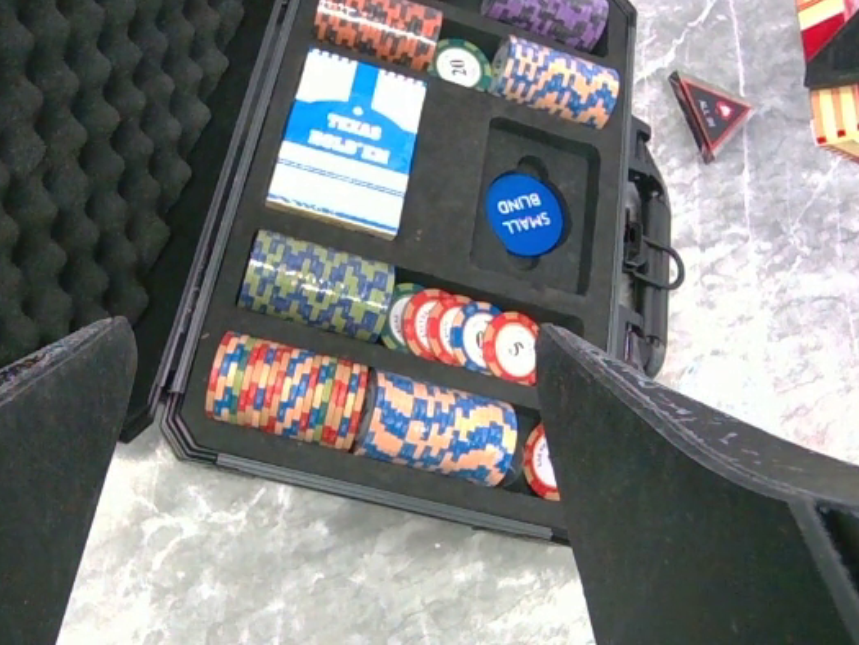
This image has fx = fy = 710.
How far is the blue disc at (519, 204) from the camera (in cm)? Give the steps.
Actual size: about 4.8 cm
Opposite edges: (501, 177), (549, 249)
Size in the image = sqrt((549 - 501)^2 + (249 - 177)^2) = 87 px
Depth = focal length * actual size / size in the image = 710 * 4.8 / 87 = 39.2 cm
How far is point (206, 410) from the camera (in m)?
0.30
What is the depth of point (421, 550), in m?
0.36
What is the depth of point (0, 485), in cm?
9.6
